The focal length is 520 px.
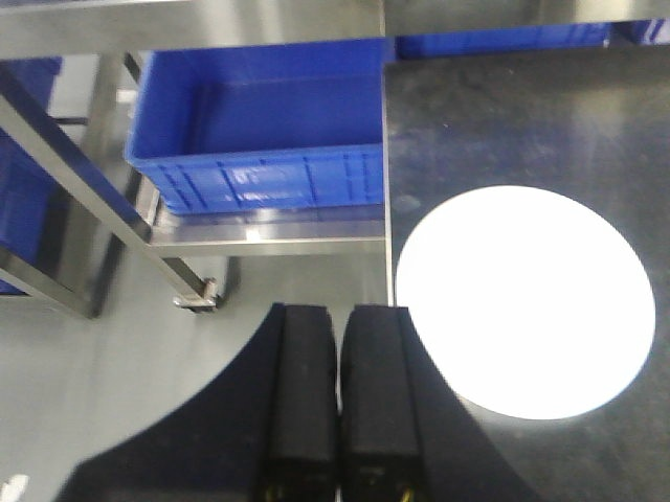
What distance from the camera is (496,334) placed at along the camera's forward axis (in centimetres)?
39.5

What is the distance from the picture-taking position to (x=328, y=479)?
0.250ft

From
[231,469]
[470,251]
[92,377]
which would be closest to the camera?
[231,469]

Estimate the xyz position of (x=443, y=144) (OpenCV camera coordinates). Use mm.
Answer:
(114, -76, 481)

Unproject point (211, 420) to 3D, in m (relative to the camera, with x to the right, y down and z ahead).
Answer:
(-0.016, 0.028, 0.076)

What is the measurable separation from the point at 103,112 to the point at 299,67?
65.6cm

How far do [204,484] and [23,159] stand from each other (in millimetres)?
1338

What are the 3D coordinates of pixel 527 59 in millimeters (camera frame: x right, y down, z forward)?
(204, -166, 516)

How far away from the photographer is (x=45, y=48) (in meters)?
0.518

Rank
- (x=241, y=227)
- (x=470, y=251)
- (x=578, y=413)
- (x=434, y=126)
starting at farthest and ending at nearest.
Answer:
(x=241, y=227)
(x=434, y=126)
(x=470, y=251)
(x=578, y=413)

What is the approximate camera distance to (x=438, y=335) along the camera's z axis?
39.9 centimetres

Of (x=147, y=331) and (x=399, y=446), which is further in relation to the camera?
(x=147, y=331)

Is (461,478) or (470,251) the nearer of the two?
(461,478)

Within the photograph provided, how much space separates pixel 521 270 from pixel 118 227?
0.663 m

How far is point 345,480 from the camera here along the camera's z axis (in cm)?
7.7

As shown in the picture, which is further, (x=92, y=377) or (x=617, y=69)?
(x=92, y=377)

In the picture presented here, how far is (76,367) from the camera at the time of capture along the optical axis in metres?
1.268

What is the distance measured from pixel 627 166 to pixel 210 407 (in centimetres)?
47.1

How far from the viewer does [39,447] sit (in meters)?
1.183

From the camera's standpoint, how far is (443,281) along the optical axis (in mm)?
419

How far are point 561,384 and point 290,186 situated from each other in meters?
0.577

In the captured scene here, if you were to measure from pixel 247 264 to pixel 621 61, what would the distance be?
1.004m

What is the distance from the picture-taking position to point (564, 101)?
48.7cm
